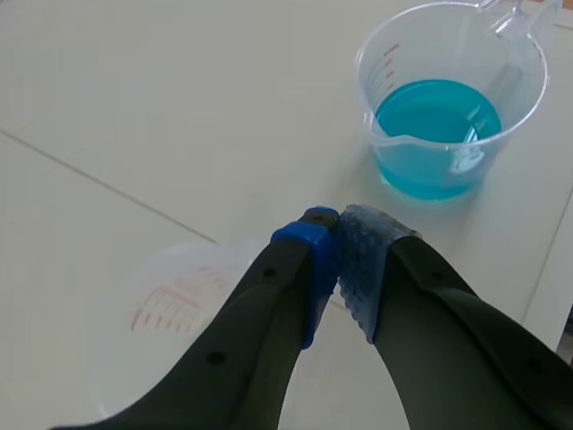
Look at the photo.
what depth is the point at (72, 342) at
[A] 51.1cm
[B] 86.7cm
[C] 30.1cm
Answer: [C]
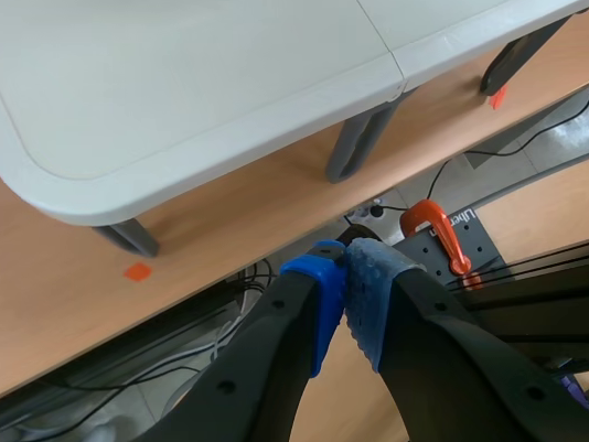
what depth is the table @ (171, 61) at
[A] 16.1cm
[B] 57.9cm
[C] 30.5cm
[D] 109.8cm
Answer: [C]
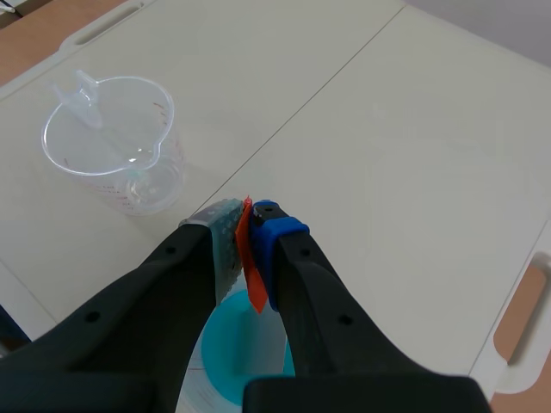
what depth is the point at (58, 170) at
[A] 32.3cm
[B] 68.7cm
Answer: [A]
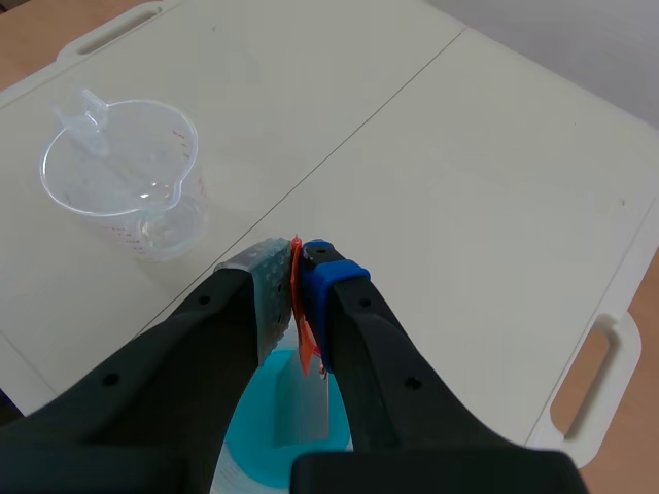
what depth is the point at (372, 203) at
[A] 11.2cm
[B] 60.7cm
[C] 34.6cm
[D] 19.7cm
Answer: [C]
